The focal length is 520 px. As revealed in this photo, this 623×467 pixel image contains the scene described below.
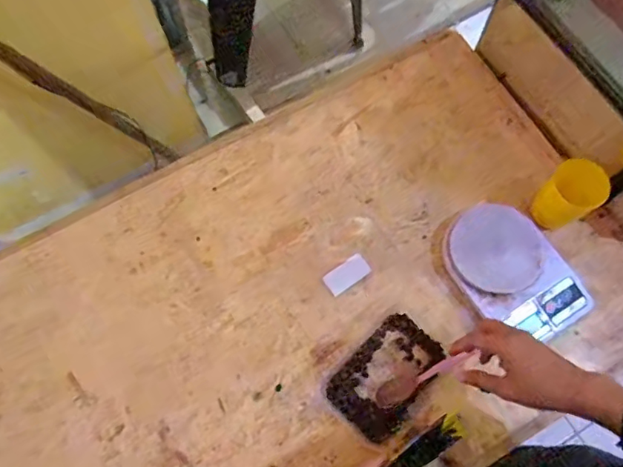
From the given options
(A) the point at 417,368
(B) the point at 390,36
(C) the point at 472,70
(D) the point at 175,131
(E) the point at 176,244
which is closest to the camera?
(A) the point at 417,368

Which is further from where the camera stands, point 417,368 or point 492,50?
point 492,50

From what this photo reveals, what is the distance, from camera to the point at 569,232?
732 millimetres

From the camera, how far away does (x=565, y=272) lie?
701mm

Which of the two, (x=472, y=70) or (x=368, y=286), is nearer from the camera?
(x=368, y=286)

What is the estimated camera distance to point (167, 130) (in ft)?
5.068

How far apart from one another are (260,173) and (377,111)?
0.211 metres

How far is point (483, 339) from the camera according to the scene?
1.899 ft

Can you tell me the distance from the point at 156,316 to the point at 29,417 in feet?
0.690

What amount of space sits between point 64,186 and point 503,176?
1128 millimetres

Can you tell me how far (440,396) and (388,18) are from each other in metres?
1.538

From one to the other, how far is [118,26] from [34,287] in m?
0.876

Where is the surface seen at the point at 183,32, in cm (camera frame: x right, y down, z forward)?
(-38.9, -61.0, 157.6)

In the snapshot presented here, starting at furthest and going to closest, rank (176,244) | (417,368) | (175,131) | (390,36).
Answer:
(390,36), (175,131), (176,244), (417,368)

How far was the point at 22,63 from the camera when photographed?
3.066 ft

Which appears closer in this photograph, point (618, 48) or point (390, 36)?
point (618, 48)

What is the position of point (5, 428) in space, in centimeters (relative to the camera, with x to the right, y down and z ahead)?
(-40.9, 26.0, 69.3)

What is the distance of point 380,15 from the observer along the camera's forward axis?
72.68 inches

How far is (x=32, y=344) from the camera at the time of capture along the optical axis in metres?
0.718

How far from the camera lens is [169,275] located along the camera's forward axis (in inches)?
29.07

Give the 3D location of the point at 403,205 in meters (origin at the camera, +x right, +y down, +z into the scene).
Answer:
(0.135, -0.041, 0.765)

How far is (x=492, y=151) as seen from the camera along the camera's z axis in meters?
0.798

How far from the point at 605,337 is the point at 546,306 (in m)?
0.093
